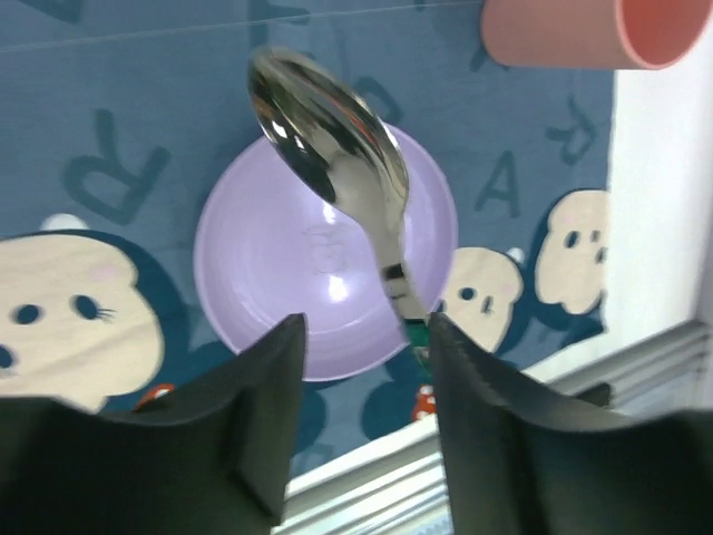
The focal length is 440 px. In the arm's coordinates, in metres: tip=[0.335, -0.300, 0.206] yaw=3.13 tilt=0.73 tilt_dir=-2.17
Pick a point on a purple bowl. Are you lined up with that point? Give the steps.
Purple bowl: at (275, 255)
Going straight down, the gripper lands at: (255, 232)
Error right in the image: about 0.014 m
Error up in the image: about -0.019 m
Image right, in the arm's axes = (cos(yaw), sin(yaw)) = (cos(3.13), sin(3.13)) = (-1.000, 0.012)
Image up, in the arm's axes = (-sin(yaw), cos(yaw)) = (-0.012, -1.000)
Move = error right * image right + error up * image up = 0.014 * (-1.000, 0.012) + (-0.019) * (-0.012, -1.000) = (-0.014, 0.019) m
New position = tip + move = (0.335, -0.300) + (-0.014, 0.019) = (0.321, -0.281) m
Distance to move = sqrt((-0.014)^2 + 0.019^2) = 0.024 m
Lined up (within 0.02 m)? 0.024 >= 0.02, so no
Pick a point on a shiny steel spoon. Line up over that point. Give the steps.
Shiny steel spoon: at (323, 128)
Going straight down, the gripper lands at: (255, 232)
Error right in the image: about -0.009 m, after correcting for the viewing angle (in raw pixels, the point is right of the landing spot)
Error up in the image: about 0.065 m
Image right, in the arm's axes = (cos(yaw), sin(yaw)) = (cos(3.13), sin(3.13)) = (-1.000, 0.012)
Image up, in the arm's axes = (-sin(yaw), cos(yaw)) = (-0.012, -1.000)
Move = error right * image right + error up * image up = -0.009 * (-1.000, 0.012) + 0.065 * (-0.012, -1.000) = (0.008, -0.065) m
New position = tip + move = (0.335, -0.300) + (0.008, -0.065) = (0.343, -0.365) m
Distance to move = sqrt(0.008^2 + (-0.065)^2) = 0.065 m
Lined up to begin with (within 0.02 m)? 0.065 >= 0.02, so no
